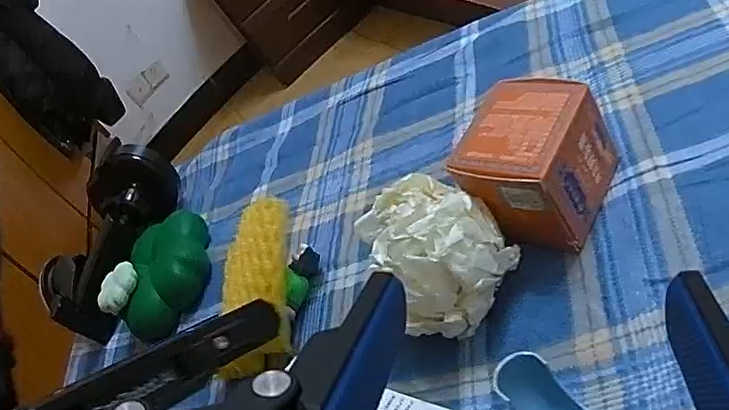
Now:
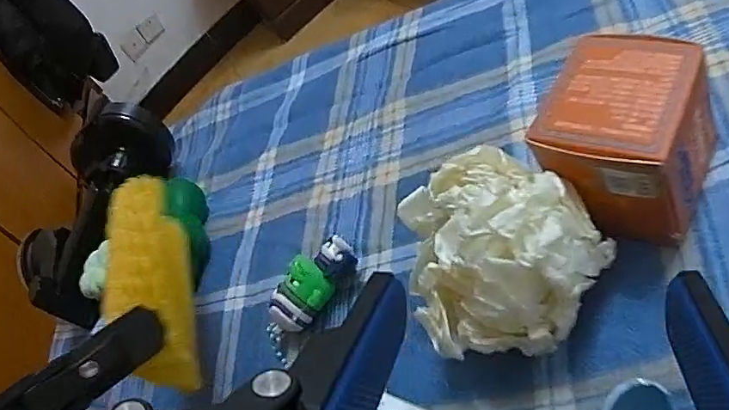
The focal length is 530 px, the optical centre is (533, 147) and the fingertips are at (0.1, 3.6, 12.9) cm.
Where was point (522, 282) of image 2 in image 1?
[433, 275]
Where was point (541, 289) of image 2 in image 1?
[450, 281]
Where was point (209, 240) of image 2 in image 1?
[211, 261]
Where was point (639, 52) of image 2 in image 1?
[537, 93]
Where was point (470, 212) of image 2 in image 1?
[395, 222]
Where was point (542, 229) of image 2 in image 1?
[448, 233]
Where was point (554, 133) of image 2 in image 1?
[465, 162]
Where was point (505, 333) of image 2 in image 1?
[426, 317]
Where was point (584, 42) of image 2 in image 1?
[497, 87]
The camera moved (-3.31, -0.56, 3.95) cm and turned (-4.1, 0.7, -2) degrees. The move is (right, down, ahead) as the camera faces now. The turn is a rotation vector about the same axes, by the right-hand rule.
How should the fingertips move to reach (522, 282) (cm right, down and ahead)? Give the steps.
In image 1: (433, 275)
Lens distortion: small
Without the rotation = (433, 275) rotated by (4.1, -0.7, 2) degrees = (424, 232)
Parallax in x = 424 - 522 = -98 px
Pixels from centre = 424 - 533 = -109 px
Depth = (focal length · move right - pixels from centre · move ahead) / parallax = (530 · (-3.31) - (-109) · 3.95) / (-98) = (-1754.3 - (-430.55)) / (-98) = -1323.75 / (-98) = 13.5 cm
Right of the camera = (x - centre x) · depth / focal length = (522 - 533) · 13.5 / 530 = -0.3 cm
Down from the camera = (y - centre y) · depth / focal length = (282 - 147) · 13.5 / 530 = 3.4 cm
From the fingertips = (right, down, depth) - fingertips = (-0.3, 3.4, 13.5) - (0.1, 3.6, 12.9) = (-0.4, -0.2, 0.6) cm
Would closing now pinch that exact spot? maybe
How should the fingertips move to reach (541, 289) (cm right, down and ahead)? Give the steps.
In image 1: (450, 281)
Lens distortion: small
Without the rotation = (450, 281) rotated by (4.1, -0.7, 2) degrees = (441, 239)
Parallax in x = 441 - 541 = -100 px
Pixels from centre = 441 - 533 = -92 px
Depth = (focal length · move right - pixels from centre · move ahead) / parallax = (530 · (-3.31) - (-92) · 3.95) / (-100) = (-1754.3 - (-363.4)) / (-100) = -1390.9 / (-100) = 13.9 cm
Right of the camera = (x - centre x) · depth / focal length = (541 - 533) · 13.9 / 530 = 0.2 cm
Down from the camera = (y - centre y) · depth / focal length = (289 - 147) · 13.9 / 530 = 3.7 cm
From the fingertips = (right, down, depth) - fingertips = (0.2, 3.7, 13.9) - (0.1, 3.6, 12.9) = (0.1, 0.1, 1.0) cm
Would closing now pinch that exact spot? maybe
